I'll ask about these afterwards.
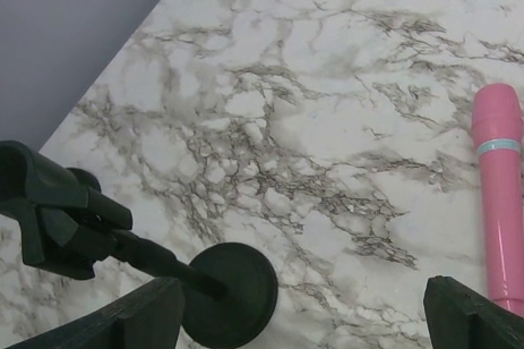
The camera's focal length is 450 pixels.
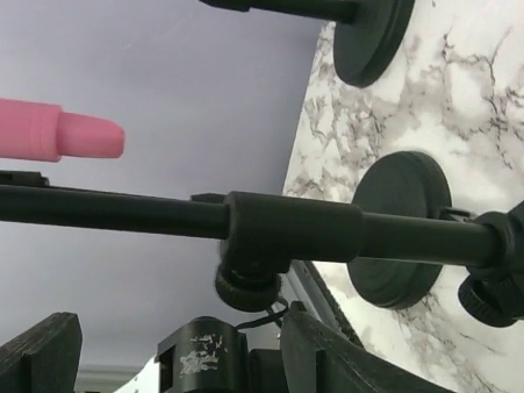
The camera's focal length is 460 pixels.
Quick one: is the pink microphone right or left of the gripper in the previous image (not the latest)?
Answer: right
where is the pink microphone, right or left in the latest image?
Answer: left
